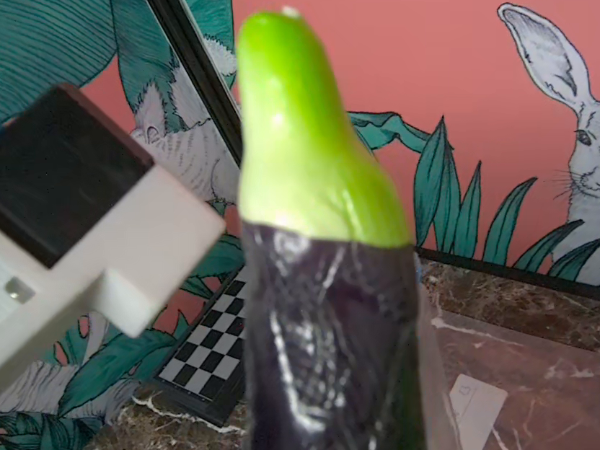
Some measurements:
### What's the range from the camera to point column 494, row 271?
Point column 494, row 271 appears at a camera distance of 58.7 centimeters.

### Guess how far point column 145, row 428 is from the lens.
Seen from the camera, point column 145, row 428 lies at a depth of 63.8 centimeters.

### Compare point column 52, row 211 with point column 153, row 402: which one is closer to the camera?
Of the two, point column 52, row 211 and point column 153, row 402, the one nearest the camera is point column 52, row 211.

### How far away does point column 428, row 214 sit from the point where this was shot?
The depth at point column 428, row 214 is 64.2 centimeters.

### Distance of point column 62, row 34 from camera < 40 centimeters? (yes/no)
no

### 90 centimeters — is point column 479, row 396 closer than that to the camera? (yes/no)
yes

